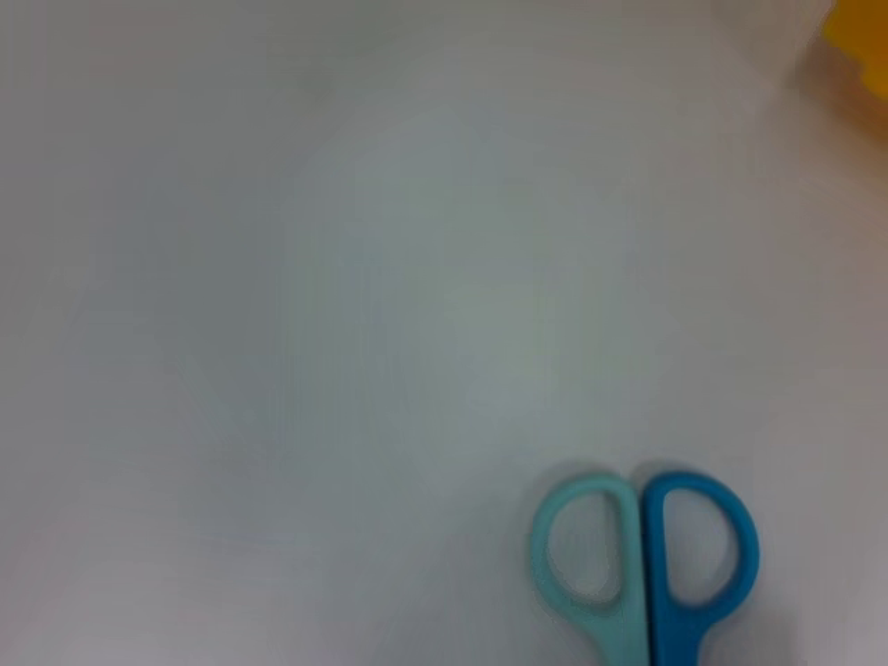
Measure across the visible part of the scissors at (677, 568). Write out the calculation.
Real size ~ 5.2 cm
Opposite edges: (532, 568), (758, 568)
Size in the image = 758 - 532 = 226 px
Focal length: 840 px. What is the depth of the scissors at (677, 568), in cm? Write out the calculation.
Distance = focal length * real size / size in the image = 840 * 5.2 / 226 = 19.3 cm
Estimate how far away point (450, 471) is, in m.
0.206
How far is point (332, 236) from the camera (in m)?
0.219
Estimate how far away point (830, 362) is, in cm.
20.8
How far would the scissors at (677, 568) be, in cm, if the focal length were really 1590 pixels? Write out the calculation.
Distance = focal length * real size / size in the image = 1590 * 5.2 / 226 = 36.6 cm
